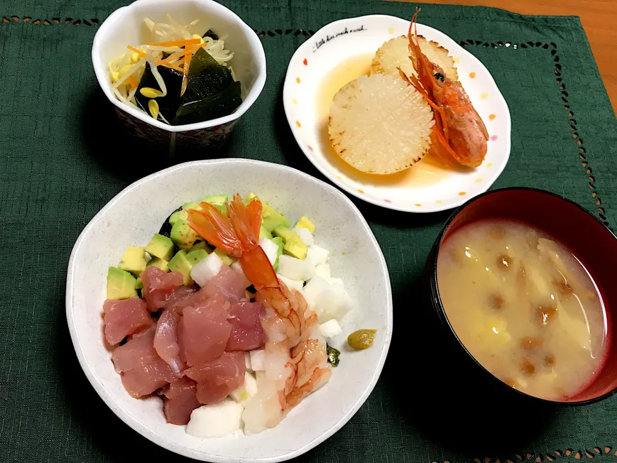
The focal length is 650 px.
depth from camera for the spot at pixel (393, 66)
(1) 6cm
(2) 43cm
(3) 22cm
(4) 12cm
2
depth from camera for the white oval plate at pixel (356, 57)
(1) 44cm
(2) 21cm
1
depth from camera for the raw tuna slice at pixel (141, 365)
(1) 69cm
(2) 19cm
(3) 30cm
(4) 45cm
3
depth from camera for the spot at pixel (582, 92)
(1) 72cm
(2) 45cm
2
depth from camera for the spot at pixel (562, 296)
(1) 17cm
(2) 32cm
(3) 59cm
2
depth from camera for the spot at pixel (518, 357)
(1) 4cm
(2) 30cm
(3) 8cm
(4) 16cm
2
